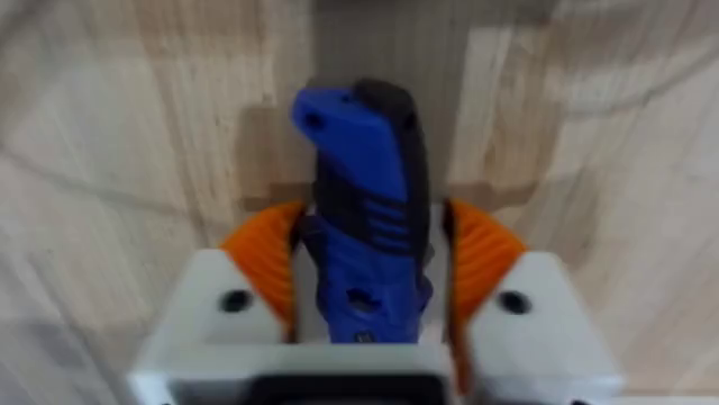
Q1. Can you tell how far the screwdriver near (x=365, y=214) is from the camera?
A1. Approximately 0.175 meters.

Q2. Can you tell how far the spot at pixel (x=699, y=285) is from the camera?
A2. Approximately 0.238 meters.

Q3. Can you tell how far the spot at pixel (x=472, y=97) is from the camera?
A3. Approximately 0.169 meters.

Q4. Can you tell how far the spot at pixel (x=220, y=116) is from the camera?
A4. Approximately 0.172 meters.

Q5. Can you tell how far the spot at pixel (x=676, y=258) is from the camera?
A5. Approximately 0.225 meters.

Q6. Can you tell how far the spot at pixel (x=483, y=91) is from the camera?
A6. Approximately 0.168 meters.

